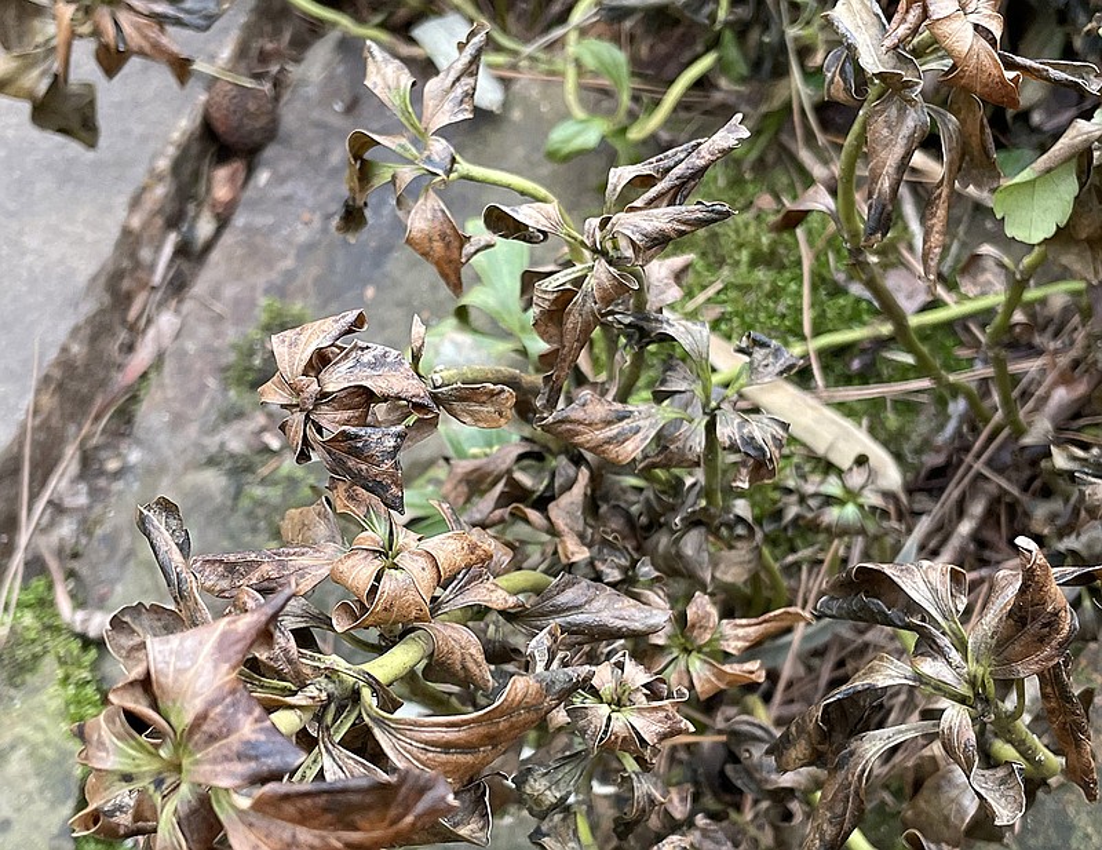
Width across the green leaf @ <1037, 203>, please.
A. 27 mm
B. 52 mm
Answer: A. 27 mm
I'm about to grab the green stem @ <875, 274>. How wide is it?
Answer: 6 mm
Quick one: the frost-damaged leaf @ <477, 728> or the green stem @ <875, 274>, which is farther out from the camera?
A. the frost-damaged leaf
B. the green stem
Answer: B. the green stem
